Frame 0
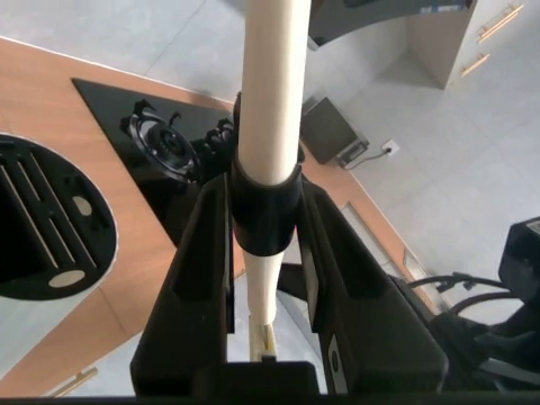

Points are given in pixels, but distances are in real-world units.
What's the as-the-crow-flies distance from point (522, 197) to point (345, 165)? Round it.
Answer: About 82 cm
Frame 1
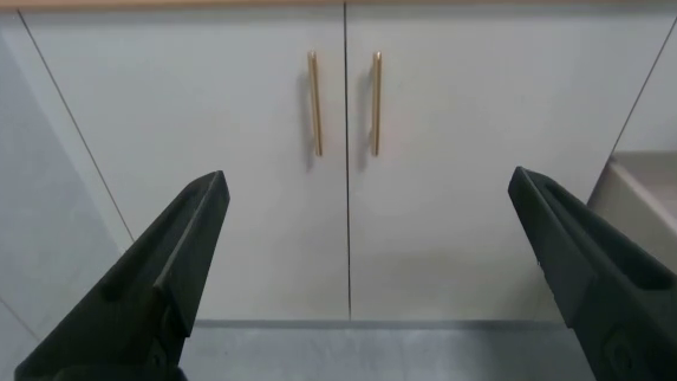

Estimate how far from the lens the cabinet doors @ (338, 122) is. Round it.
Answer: About 55 cm
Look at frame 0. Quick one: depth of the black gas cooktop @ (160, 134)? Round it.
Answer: About 79 cm
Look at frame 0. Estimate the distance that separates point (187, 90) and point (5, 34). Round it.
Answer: About 58 cm
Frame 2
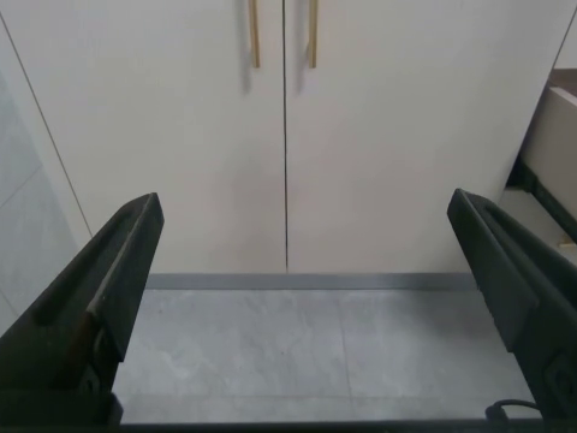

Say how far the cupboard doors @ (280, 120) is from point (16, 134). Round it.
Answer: About 43 cm
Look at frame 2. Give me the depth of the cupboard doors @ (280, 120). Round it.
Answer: About 64 cm
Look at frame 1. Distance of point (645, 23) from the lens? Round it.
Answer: About 46 cm
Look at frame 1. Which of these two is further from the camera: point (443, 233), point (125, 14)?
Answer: Point (443, 233)
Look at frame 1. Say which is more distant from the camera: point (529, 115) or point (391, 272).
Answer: Point (391, 272)
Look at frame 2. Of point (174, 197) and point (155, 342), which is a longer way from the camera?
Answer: Point (155, 342)
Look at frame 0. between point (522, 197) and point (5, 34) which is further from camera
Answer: Point (522, 197)
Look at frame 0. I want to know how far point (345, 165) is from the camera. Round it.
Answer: About 198 cm
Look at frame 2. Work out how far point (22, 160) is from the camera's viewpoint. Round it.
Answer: About 64 cm
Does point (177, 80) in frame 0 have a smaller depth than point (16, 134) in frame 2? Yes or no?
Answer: No
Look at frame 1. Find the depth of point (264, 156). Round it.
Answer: About 59 cm
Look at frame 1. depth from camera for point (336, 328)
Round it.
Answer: About 97 cm
